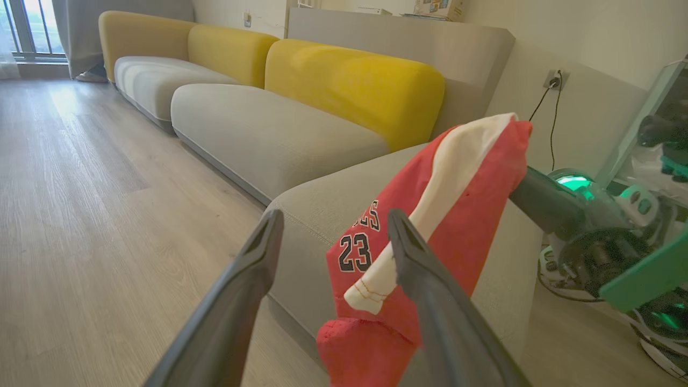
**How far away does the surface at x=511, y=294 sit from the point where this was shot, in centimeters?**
Around 43.5 cm.

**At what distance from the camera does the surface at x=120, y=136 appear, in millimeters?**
Depth: 1515 mm.

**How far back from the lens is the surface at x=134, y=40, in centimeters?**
Roughly 213.6 cm.

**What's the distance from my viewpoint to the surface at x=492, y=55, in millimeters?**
It's about 1172 mm away.

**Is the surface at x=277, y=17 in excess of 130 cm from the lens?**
Yes

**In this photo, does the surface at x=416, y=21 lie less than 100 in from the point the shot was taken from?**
Yes

